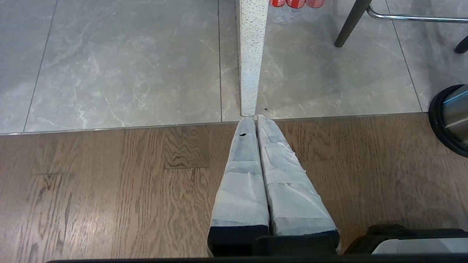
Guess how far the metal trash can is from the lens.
around 66.2 cm
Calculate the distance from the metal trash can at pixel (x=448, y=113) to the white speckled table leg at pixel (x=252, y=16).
around 65.9 cm
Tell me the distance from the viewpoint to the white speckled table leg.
around 35.4 cm
